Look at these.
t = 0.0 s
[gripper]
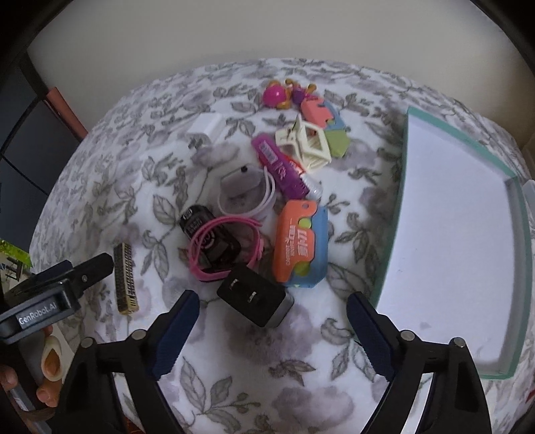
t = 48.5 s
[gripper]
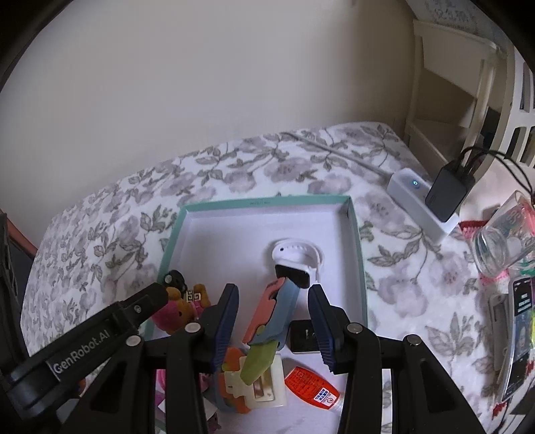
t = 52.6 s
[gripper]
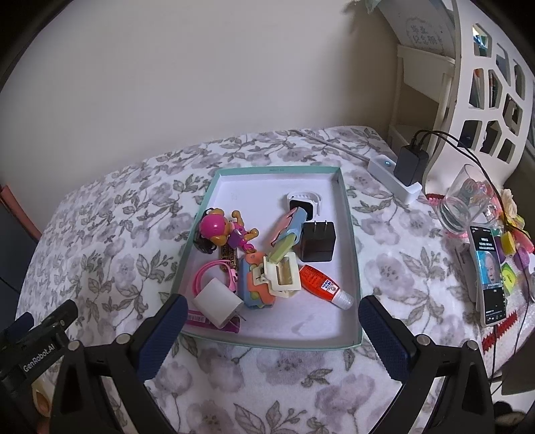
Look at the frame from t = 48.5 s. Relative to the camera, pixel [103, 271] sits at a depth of twenty-eight centimetres.
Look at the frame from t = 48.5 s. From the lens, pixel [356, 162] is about thirty-one centimetres away.
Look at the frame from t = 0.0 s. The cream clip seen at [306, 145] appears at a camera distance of eighteen centimetres.
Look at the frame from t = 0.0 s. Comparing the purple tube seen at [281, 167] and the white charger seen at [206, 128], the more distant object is the white charger.
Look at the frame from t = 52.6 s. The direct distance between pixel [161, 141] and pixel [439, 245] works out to seventy-four centimetres.
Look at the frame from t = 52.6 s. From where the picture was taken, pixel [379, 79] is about thirty-nine centimetres away.
